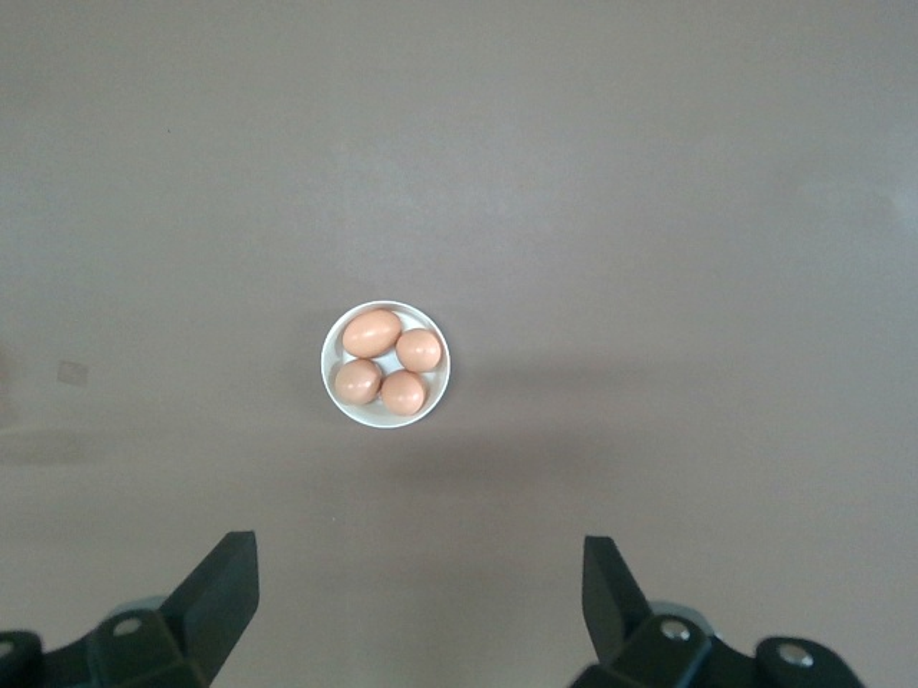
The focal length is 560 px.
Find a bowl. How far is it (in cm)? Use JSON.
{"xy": [370, 414], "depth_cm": 52.4}
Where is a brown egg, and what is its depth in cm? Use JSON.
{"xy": [403, 393], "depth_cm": 51.1}
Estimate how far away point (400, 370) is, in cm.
53.2
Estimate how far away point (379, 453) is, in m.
0.571
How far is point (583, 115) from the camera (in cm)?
52.7
